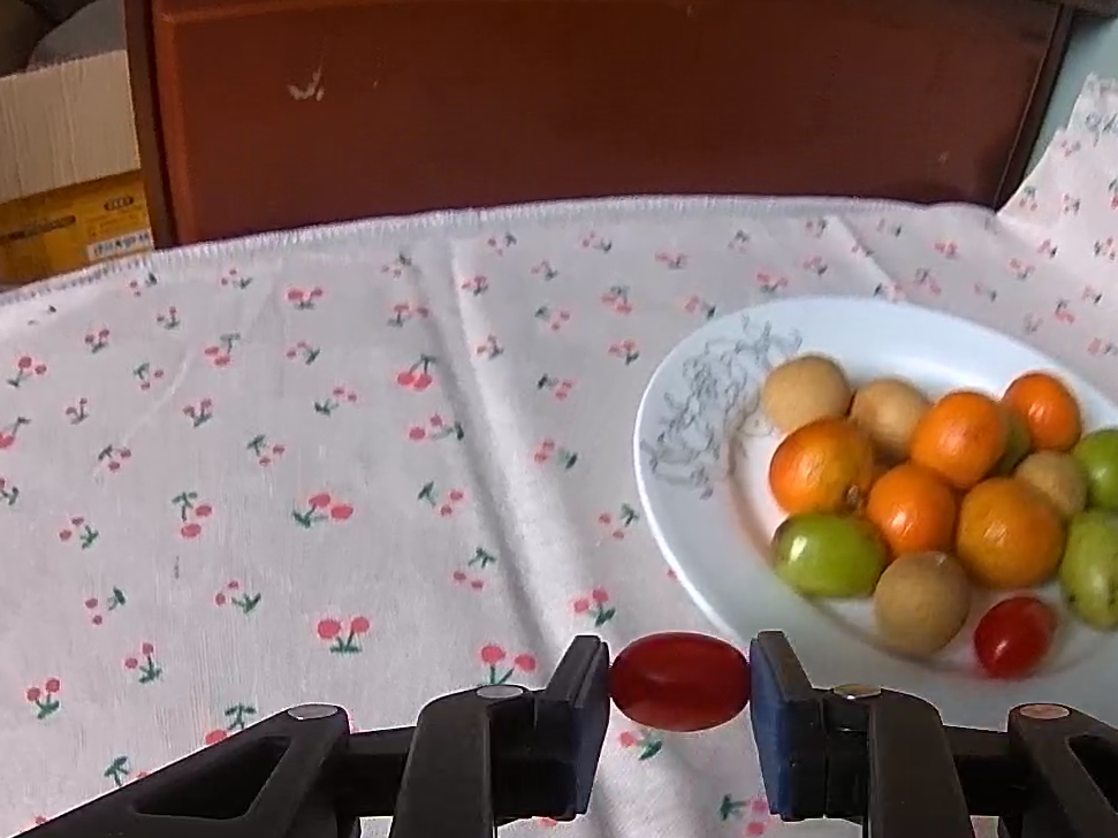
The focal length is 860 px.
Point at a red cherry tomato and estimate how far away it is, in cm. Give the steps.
Pixel: (678, 679)
Opposite edges: (679, 632), (679, 732)
Span in the image = 732 − 632 = 100 px
Real span ≈ 1.7 cm
Depth = focal length × real span ÷ span in the image = 860 × 1.7 ÷ 100 = 14.6 cm
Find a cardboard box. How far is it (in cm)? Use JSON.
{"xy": [46, 159], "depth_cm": 35.5}
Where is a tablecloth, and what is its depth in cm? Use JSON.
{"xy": [167, 482], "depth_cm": 23.3}
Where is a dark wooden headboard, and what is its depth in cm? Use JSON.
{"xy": [594, 43], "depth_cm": 32.9}
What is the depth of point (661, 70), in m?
0.35
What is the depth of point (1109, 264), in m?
0.41
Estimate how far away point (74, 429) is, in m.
0.24
